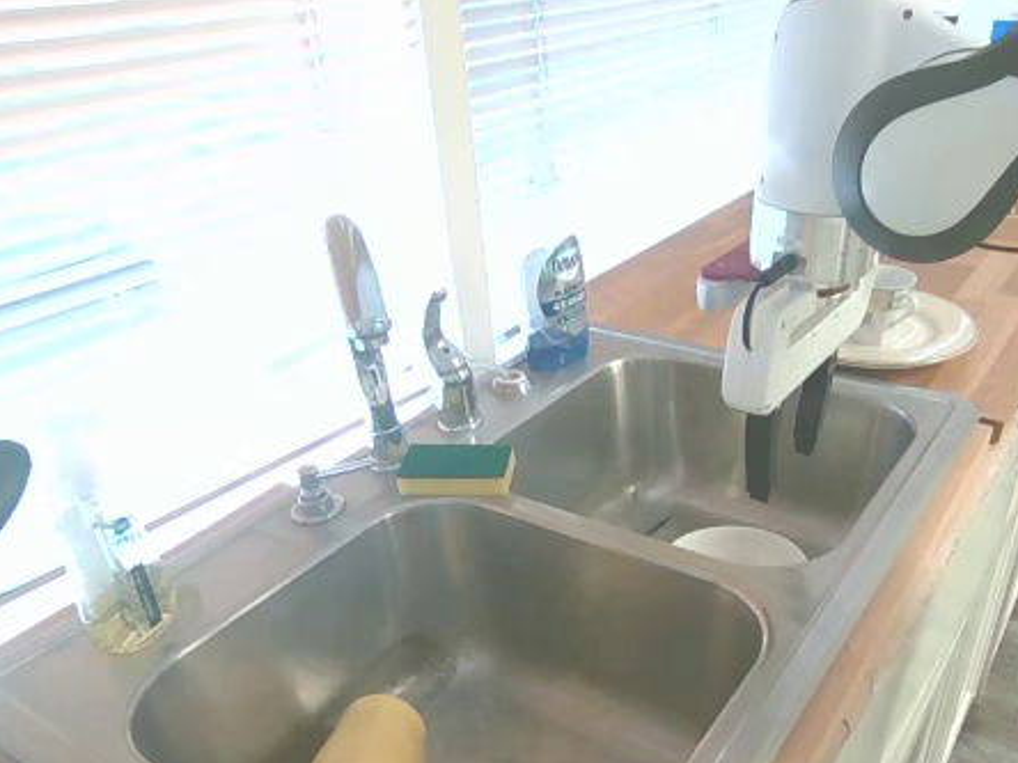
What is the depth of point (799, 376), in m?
0.660
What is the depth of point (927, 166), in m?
0.472
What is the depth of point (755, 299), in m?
0.591
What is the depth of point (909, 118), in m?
0.471
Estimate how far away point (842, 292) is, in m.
0.648
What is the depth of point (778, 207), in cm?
60.8
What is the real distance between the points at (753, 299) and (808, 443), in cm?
21.9
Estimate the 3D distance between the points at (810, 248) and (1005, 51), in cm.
18.1
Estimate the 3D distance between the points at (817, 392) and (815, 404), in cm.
1.1
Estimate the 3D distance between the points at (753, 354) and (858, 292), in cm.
16.9
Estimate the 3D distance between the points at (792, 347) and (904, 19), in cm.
20.7
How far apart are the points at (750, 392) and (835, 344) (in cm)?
13.3
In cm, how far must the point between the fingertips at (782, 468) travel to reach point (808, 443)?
4.1
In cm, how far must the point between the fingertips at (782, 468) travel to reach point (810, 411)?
5.5
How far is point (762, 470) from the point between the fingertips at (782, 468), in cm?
5.6
